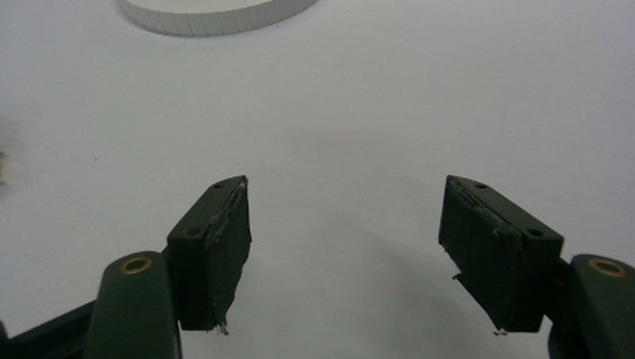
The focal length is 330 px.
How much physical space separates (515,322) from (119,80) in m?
0.220

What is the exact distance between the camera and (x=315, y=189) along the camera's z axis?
0.469 feet

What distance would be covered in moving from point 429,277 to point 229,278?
7.6 centimetres

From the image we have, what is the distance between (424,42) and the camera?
0.200m

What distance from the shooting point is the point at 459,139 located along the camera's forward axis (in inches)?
6.12

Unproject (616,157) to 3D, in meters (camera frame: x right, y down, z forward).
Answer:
(0.136, -0.010, 0.146)

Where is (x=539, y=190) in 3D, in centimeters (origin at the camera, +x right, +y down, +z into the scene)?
(9.5, 0.5, 13.8)

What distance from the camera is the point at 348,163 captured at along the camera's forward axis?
15.0cm

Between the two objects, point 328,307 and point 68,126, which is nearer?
point 328,307

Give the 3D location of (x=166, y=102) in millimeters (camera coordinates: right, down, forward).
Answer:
(-82, -42, 178)

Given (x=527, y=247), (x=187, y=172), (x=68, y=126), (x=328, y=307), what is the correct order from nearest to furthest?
(x=527, y=247), (x=328, y=307), (x=187, y=172), (x=68, y=126)

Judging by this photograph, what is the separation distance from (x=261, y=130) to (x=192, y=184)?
0.042m

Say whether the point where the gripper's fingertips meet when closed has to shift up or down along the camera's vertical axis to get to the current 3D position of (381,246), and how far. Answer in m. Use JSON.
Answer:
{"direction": "down", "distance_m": 0.020}

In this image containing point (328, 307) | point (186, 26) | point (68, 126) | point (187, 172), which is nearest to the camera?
point (328, 307)

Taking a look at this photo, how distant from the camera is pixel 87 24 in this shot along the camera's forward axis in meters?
0.228

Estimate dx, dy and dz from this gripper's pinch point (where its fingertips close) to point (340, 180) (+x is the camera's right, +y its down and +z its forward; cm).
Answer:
(0.2, -0.6, 3.3)

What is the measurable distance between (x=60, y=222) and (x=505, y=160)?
19.8 centimetres

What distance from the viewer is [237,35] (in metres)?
0.213

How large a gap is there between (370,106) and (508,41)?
105mm

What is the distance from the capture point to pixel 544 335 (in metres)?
0.106

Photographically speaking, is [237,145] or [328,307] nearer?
[328,307]

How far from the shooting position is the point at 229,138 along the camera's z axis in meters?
0.161

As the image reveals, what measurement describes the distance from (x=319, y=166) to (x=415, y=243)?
53mm

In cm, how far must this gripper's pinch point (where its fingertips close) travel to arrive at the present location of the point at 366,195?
3.0

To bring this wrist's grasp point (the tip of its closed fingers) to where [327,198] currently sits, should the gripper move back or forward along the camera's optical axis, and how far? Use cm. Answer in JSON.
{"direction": "forward", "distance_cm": 2.8}

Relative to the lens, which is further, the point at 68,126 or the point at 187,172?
the point at 68,126

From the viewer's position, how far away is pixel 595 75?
0.178 meters
